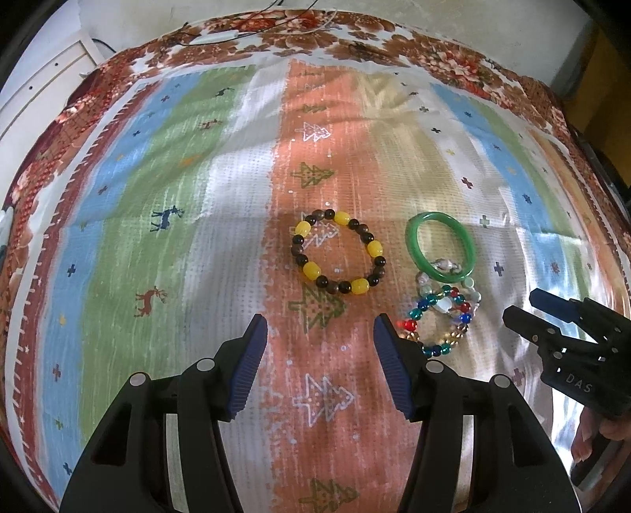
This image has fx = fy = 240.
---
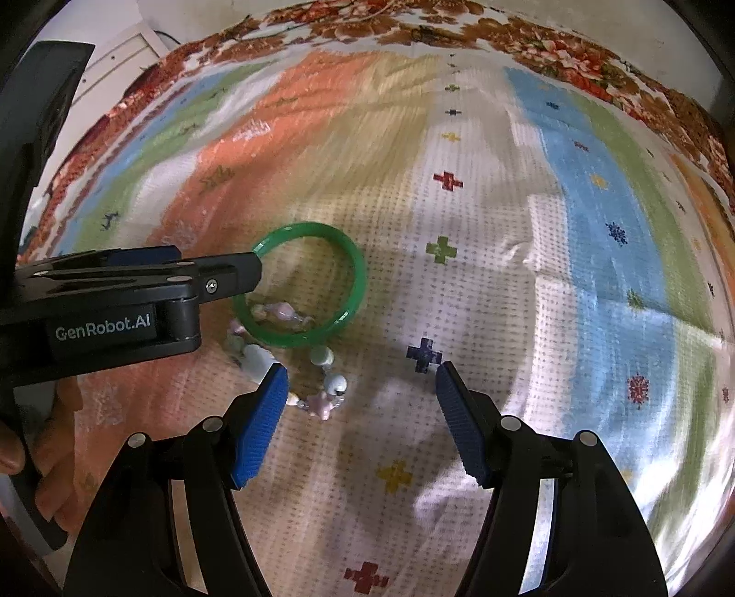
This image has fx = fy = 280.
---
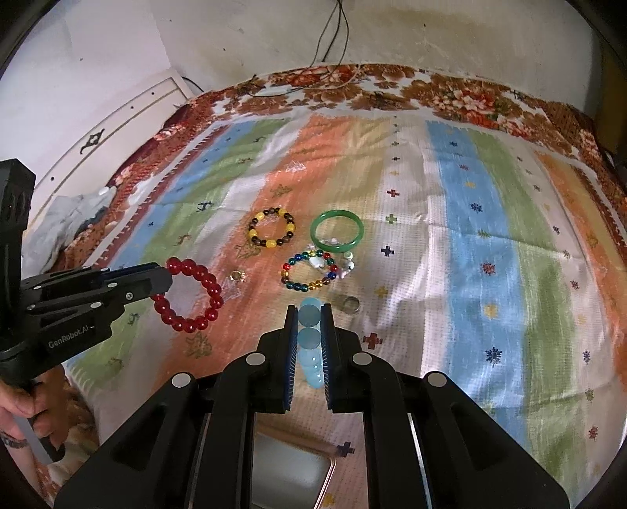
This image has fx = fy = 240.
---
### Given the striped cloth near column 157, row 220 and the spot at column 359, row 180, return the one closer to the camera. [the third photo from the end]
striped cloth near column 157, row 220

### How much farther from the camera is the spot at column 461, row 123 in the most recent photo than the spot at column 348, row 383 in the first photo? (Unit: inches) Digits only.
13.3

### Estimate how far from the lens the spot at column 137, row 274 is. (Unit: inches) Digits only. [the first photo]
6.7

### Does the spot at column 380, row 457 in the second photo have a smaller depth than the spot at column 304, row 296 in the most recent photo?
yes

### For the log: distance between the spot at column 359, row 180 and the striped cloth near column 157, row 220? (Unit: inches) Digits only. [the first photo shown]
8.1

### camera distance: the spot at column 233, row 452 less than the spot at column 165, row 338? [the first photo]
yes

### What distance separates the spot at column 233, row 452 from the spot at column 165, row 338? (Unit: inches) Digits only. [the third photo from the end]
3.9

